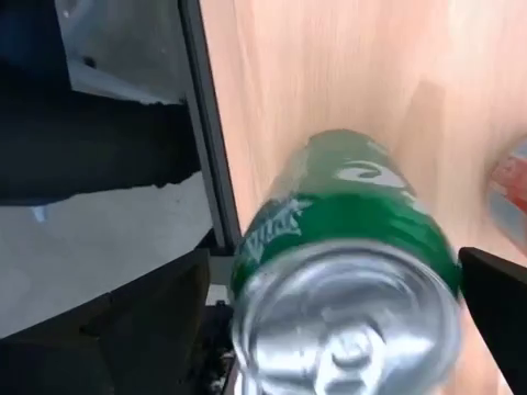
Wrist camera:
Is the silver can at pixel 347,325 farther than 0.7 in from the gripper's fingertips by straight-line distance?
Yes.
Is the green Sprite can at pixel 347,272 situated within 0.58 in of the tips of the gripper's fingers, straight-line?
No.
